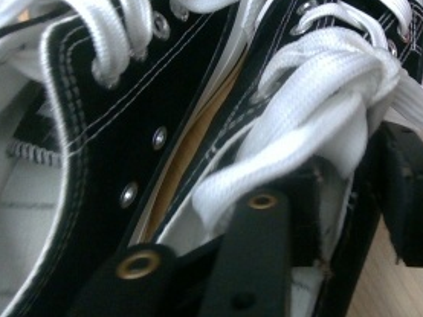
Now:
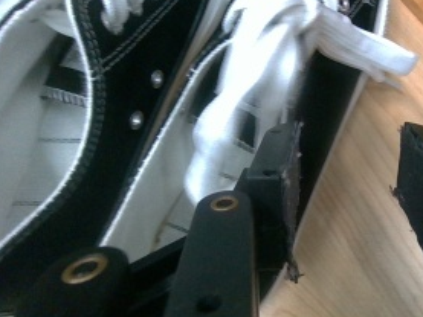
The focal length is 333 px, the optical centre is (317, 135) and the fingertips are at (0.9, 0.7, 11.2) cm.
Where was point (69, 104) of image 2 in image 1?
[42, 164]
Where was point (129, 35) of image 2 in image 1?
[127, 88]
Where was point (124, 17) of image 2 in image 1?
[122, 65]
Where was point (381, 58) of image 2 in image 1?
out of view
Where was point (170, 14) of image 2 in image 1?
[180, 56]
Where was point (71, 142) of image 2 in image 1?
[41, 209]
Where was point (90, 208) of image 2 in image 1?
out of view
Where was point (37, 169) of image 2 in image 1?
out of view
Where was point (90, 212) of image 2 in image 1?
out of view
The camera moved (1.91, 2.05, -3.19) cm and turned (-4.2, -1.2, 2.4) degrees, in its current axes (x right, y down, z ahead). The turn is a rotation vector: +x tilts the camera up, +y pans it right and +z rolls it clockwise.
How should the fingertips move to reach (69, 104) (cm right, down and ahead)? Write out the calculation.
Match in image 1: (42, 164)
Lens distortion: small
With the camera's turn undone = (42, 164) rotated by (4.2, 1.2, -2.4) degrees = (56, 150)
Parallax in y = 150 - 104 = 46 px
Pixels from centre = 150 - 135 = 15 px
Depth = (focal length * move down - pixels from centre * move ahead) / parallax = (333 * 2.05 - 15 * (-3.19)) / 46 = (682.65 - (-47.85)) / 46 = 730.5 / 46 = 15.9 cm
Right of the camera: about -12.0 cm
Down from the camera: about -1.5 cm
From the fingertips = (right, down, depth) - fingertips = (-12.0, -1.5, 15.9) - (0.9, 0.7, 11.2) = (-12.9, -2.2, 4.7) cm
Between the fingers? no
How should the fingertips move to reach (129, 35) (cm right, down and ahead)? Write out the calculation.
Match in image 1: (127, 88)
Lens distortion: small
With the camera's turn undone = (127, 88) rotated by (4.2, 1.2, -2.4) degrees = (132, 71)
Parallax in y = 71 - 35 = 36 px
Pixels from centre = 71 - 135 = -64 px
Depth = (focal length * move down - pixels from centre * move ahead) / parallax = (333 * 2.05 - (-64) * (-3.19)) / 36 = (682.65 - 204.16) / 36 = 478.49 / 36 = 13.3 cm
Right of the camera = (x - centre x) * depth / focal length = (129 - 317) * 13.3 / 333 = -7.5 cm
Down from the camera = (y - centre y) * depth / focal length = (35 - 135) * 13.3 / 333 = -4.0 cm
From the fingertips = (right, down, depth) - fingertips = (-7.5, -4.0, 13.3) - (0.9, 0.7, 11.2) = (-8.4, -4.7, 2.1) cm
Between the fingers? no
